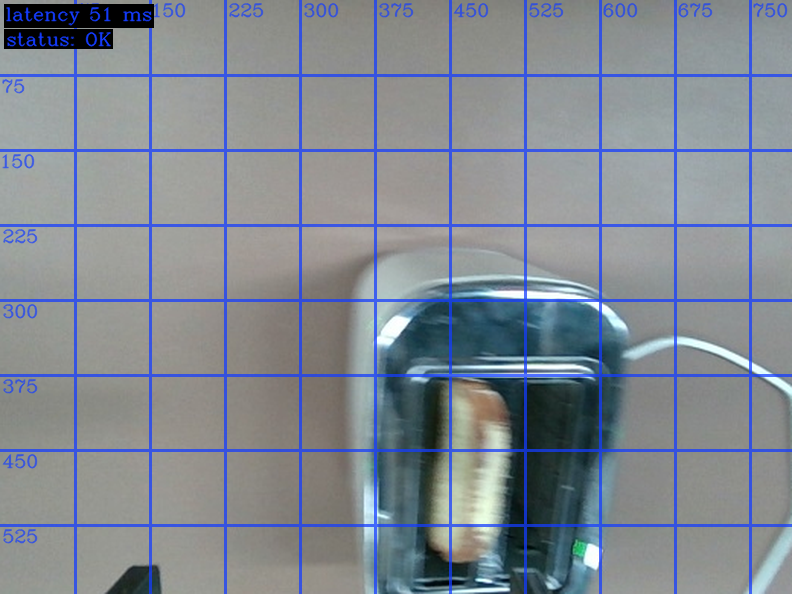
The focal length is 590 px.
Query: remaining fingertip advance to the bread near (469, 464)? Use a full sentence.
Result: Only counting the approach direction, the bread near (469, 464) is forward of the fingertip plane by 164 mm.
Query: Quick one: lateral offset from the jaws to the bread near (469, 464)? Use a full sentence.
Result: In the left-right direction, the bread near (469, 464) is displaced from the claw by 62 mm to the right.
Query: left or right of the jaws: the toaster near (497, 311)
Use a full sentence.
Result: To line up with the toaster near (497, 311), the gripper must shift right.
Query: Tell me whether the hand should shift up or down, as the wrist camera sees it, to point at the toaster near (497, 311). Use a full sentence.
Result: For the jaws to point directly at the toaster near (497, 311), the camera frame direction is up.
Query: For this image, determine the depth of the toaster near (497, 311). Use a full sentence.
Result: The camera is separated from the toaster near (497, 311) by 322 mm.
